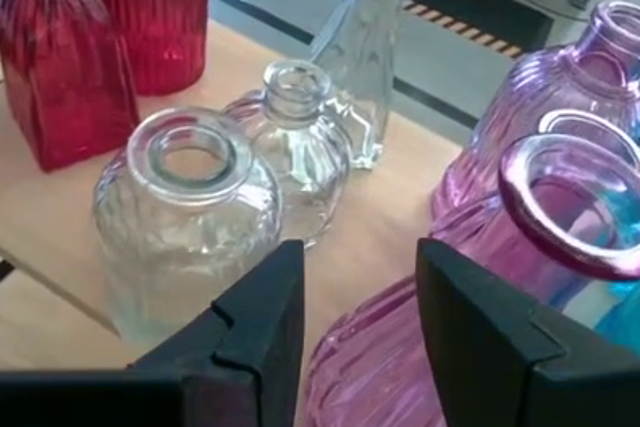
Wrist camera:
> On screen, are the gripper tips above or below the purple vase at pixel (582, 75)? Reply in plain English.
In the picture, the gripper tips are below the purple vase at pixel (582, 75).
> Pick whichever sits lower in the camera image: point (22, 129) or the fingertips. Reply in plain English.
In the camera image, the fingertips appear lower than point (22, 129).
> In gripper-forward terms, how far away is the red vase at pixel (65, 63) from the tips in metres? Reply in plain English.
0.127 m or so.
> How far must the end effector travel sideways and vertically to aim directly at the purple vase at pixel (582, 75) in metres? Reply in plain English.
Adjust 0.090 m right and 0.020 m up.
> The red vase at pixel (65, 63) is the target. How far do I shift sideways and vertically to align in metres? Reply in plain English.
Roughly 0.117 m left and 0.020 m up.
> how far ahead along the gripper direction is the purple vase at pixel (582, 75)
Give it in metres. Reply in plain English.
0.103 m ahead.
